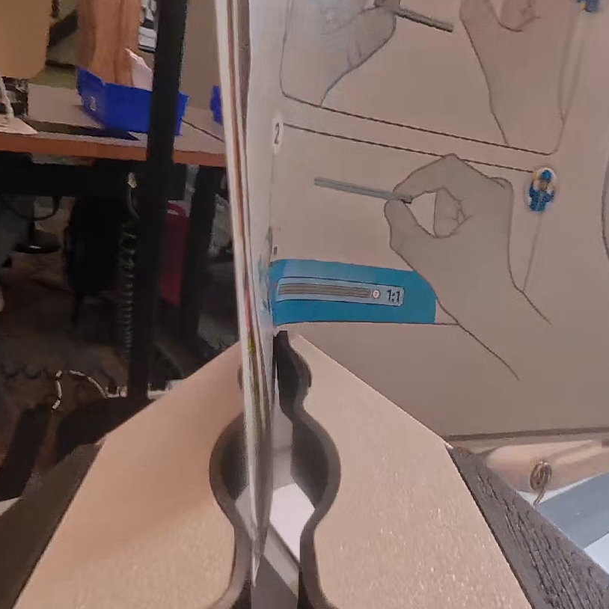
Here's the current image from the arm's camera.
Depth estimate for the spot at <424, 84>, please. Reply in plain English.
=> The spot at <424, 84> is at a depth of 16.9 centimeters.
Taking 17 centimeters as the threshold, is the spot at <144, 469> beyond it from the camera? Answer yes or no.
=> No.
distance from camera to the spot at <353, 287>? Reply in plain English.
=> The spot at <353, 287> has a depth from the camera of 16.2 centimeters.
Which of the spot at <604, 262> or the spot at <90, 257> is the shorter distance from the camera? Reply in plain English.
=> Of the spot at <604, 262> and the spot at <90, 257>, nearest the camera position is the spot at <604, 262>.
Estimate the distance between the camera and the spot at <54, 573>. Reply in plain English.
=> The distance from the camera to the spot at <54, 573> comes out to 6.9 centimeters.
In this picture, how far from the camera is the spot at <243, 392>? Reply in plain English.
=> The picture puts the spot at <243, 392> at a depth of 10.5 centimeters.
